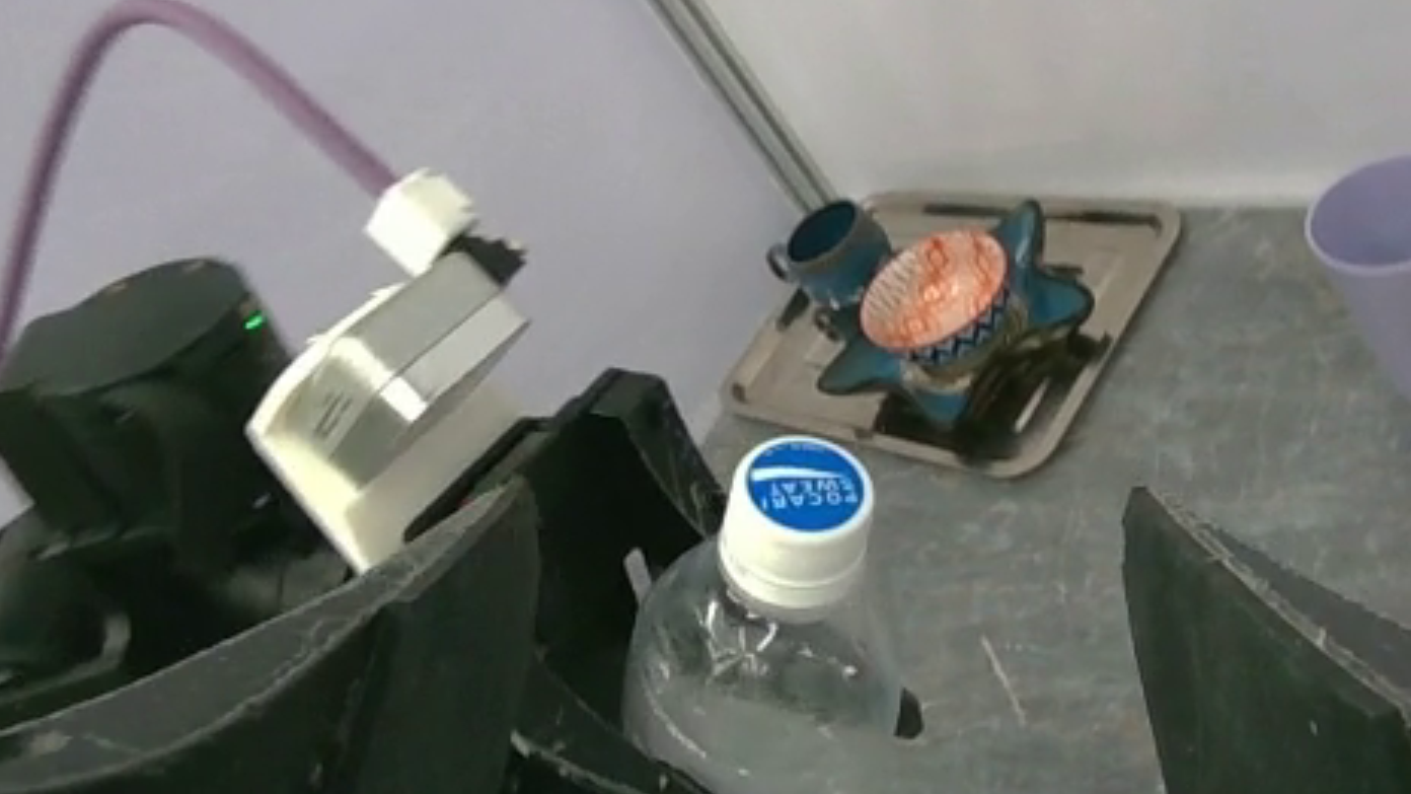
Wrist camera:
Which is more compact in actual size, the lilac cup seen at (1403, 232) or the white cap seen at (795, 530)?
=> The white cap.
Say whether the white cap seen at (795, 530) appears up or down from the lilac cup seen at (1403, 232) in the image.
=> Down.
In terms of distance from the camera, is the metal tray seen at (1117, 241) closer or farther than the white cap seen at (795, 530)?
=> Farther.
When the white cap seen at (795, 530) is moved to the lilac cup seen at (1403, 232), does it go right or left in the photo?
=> Right.
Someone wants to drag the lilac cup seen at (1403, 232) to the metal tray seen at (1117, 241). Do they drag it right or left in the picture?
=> Left.
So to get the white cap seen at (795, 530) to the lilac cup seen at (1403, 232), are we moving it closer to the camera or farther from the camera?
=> Farther.
